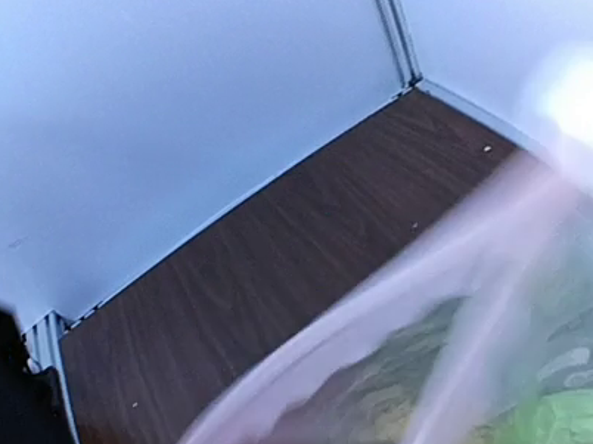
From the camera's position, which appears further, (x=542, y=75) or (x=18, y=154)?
(x=18, y=154)

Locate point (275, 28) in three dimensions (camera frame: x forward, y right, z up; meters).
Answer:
(0.686, -0.033, 0.278)

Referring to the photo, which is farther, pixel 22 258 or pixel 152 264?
pixel 152 264

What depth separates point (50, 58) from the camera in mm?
558

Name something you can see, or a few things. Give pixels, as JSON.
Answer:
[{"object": "blurred bag", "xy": [508, 401]}]

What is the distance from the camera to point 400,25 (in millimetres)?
752

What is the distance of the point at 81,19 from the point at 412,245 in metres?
0.492

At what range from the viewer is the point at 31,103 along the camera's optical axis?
572 millimetres

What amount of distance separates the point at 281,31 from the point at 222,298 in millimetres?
385

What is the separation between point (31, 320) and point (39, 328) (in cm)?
3.4

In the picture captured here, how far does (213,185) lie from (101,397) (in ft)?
1.162

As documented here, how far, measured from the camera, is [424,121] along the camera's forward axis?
0.718m

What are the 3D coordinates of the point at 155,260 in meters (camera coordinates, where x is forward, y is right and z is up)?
(0.774, -0.224, -0.059)

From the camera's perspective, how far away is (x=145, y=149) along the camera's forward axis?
0.683 m

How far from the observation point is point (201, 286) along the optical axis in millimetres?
662

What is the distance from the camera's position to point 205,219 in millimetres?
781

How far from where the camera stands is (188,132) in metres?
0.702
